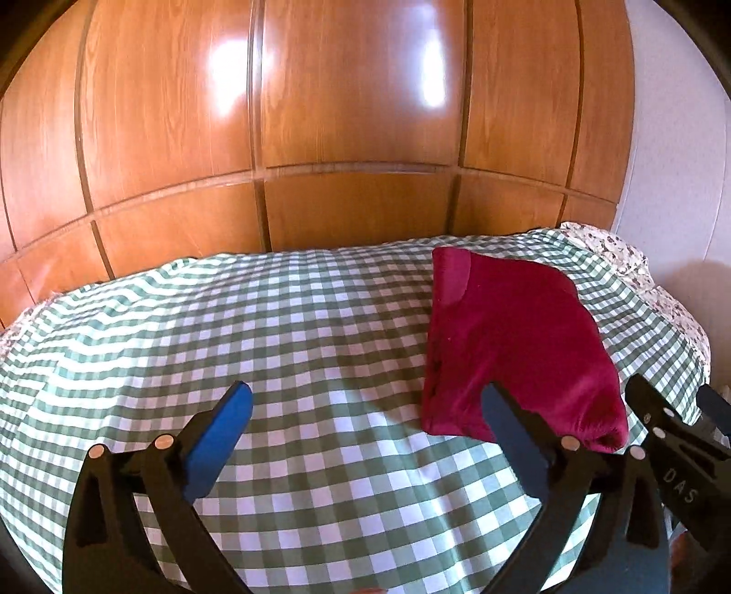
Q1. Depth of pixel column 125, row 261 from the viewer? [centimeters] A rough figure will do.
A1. 44 cm

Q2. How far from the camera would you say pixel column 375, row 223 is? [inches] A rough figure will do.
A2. 21 in

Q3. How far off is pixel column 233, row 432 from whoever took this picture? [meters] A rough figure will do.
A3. 0.09 m

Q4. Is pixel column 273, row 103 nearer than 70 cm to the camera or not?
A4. yes

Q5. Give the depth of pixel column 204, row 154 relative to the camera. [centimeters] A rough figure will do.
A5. 38 cm

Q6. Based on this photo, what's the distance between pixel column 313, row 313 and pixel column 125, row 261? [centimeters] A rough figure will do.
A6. 49 cm

